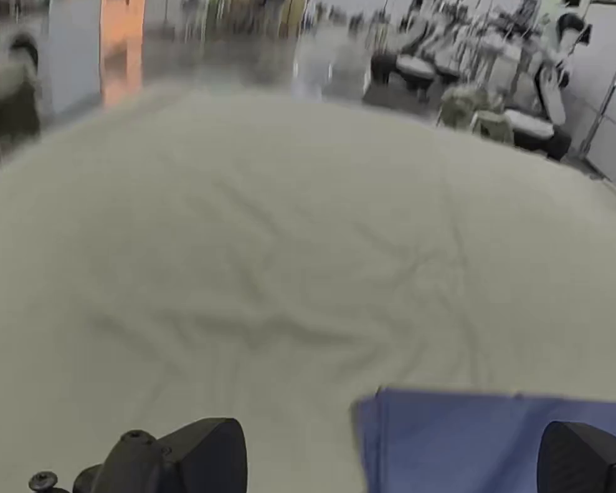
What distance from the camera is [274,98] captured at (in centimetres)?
71.9

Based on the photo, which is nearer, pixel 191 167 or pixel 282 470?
pixel 282 470

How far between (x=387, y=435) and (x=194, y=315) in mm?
185

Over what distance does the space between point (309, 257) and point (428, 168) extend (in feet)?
1.114

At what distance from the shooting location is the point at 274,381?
10.28 inches

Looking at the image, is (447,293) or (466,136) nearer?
(447,293)

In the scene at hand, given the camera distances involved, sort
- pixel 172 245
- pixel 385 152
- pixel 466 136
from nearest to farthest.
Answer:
pixel 172 245
pixel 385 152
pixel 466 136

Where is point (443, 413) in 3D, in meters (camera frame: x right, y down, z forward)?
(0.103, 0.134, 0.246)

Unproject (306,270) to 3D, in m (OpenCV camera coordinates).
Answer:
(-0.002, 0.024, 0.355)

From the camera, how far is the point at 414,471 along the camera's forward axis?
0.209 meters

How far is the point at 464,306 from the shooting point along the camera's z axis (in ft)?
1.163

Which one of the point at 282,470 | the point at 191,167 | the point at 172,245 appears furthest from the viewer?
the point at 191,167

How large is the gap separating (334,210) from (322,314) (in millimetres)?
164

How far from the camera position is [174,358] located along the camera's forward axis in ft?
0.862

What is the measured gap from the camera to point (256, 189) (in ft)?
1.474

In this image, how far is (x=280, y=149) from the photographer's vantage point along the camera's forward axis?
0.539 m

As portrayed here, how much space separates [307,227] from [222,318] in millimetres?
157

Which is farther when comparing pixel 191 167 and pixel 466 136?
pixel 466 136

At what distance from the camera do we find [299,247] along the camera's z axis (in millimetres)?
379

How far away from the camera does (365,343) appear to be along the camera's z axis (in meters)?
0.300

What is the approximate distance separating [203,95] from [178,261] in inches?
18.59

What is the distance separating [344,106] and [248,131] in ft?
0.938

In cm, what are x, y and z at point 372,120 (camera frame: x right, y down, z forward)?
(12.7, -26.9, 71.7)
